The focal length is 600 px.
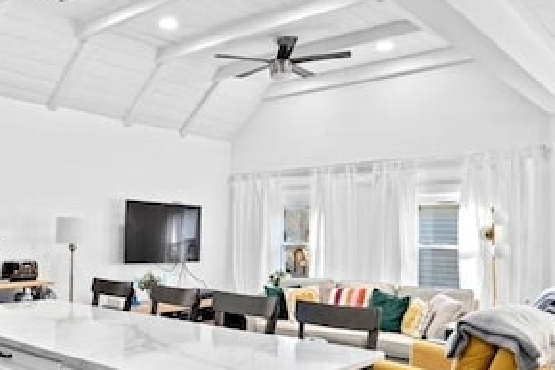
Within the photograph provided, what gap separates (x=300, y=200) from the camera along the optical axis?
753 cm

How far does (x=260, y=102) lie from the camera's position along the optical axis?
25.8 feet

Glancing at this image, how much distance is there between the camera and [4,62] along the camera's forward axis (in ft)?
17.2

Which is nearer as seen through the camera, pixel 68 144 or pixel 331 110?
pixel 68 144

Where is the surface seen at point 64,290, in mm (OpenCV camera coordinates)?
(-2259, 1118, 6021)

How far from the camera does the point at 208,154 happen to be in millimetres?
7844

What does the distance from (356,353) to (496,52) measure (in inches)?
80.6

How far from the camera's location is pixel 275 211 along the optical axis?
7638 millimetres

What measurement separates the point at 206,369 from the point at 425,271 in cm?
479

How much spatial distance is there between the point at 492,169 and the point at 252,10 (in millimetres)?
2774

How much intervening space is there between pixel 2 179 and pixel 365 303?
3753 millimetres

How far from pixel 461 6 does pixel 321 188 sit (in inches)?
168

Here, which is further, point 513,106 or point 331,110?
point 331,110

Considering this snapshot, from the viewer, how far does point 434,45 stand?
635 centimetres

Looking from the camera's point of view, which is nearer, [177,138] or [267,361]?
[267,361]

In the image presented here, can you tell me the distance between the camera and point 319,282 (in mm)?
6638

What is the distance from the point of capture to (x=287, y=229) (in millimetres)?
7619

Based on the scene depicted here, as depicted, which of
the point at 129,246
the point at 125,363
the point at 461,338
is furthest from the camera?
the point at 129,246

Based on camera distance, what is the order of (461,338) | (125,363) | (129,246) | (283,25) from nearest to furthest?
(125,363) → (461,338) → (283,25) → (129,246)

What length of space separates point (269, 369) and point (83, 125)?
15.9 ft

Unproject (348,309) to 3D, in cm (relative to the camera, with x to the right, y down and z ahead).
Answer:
(31, 58, 278)

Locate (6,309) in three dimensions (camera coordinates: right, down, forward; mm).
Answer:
(-1668, 768, 3446)

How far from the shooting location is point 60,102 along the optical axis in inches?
235
